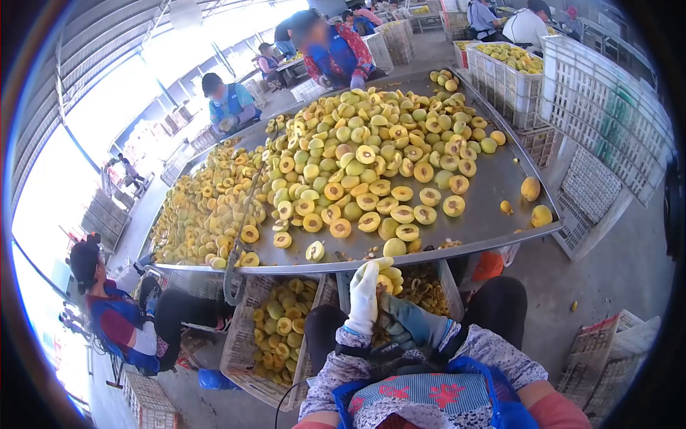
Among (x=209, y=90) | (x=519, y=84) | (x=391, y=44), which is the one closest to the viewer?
(x=519, y=84)

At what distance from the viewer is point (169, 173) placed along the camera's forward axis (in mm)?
1674

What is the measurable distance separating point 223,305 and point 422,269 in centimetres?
100.1

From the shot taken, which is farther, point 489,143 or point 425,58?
point 425,58

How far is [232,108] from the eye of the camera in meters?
1.370

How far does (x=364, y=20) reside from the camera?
5.937 feet

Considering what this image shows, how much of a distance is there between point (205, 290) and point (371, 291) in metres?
1.118

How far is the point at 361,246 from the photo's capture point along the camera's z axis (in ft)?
1.921

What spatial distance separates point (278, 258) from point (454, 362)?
1.866 ft

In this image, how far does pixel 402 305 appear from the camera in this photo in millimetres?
352

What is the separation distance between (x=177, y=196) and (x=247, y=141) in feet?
1.944

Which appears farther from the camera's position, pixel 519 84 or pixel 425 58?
pixel 425 58

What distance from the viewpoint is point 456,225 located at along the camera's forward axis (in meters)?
0.540

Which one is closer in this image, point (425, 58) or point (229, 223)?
point (229, 223)

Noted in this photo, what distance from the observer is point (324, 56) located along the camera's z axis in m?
1.145

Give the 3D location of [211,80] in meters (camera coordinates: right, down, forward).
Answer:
(-1.010, -0.939, 1.219)

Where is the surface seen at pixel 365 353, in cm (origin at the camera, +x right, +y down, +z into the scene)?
(3.7, 27.9, 34.8)

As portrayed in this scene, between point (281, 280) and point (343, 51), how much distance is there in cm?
127.3

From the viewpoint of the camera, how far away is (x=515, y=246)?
511mm

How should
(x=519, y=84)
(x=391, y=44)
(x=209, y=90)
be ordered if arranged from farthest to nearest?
(x=391, y=44), (x=209, y=90), (x=519, y=84)

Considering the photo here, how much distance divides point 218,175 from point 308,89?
4.400ft

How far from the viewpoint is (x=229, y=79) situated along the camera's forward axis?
6858 millimetres

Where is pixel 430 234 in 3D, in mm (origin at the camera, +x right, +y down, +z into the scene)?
(216, 74, 538)
